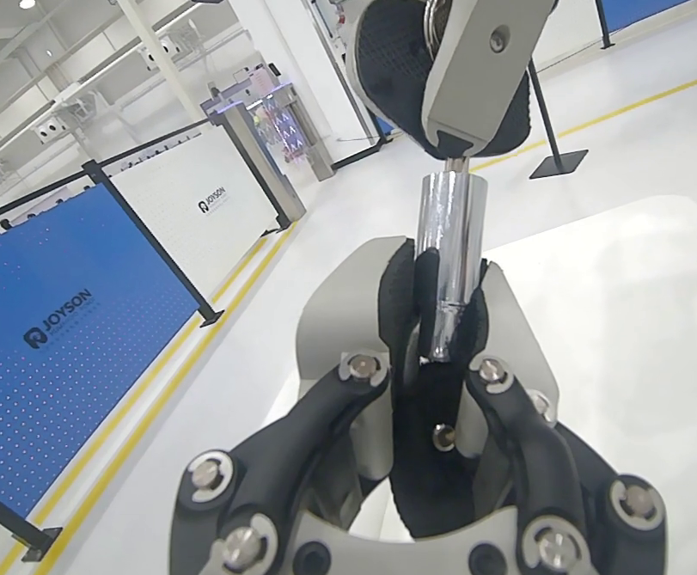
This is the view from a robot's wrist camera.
Query: Is the separation between the spot at pixel <60, 35> and the camera under 13 m?
Result: Yep
Query: The spot at pixel <690, 394> from the spot at pixel <4, 417>, distance? Round it.
Result: 2.3 m
Query: How do the spot at pixel <168, 229> and the spot at pixel <407, 250> compare, which is closer to the camera?
Result: The spot at pixel <407, 250>
Query: What depth does the camera see the spot at pixel <224, 150> at? Round it.
Result: 3.6 m
Query: The spot at pixel <690, 394> — depth? Round it.
Result: 0.3 m
Query: Say the depth of the spot at pixel <4, 417>. Round it.
Result: 1.8 m
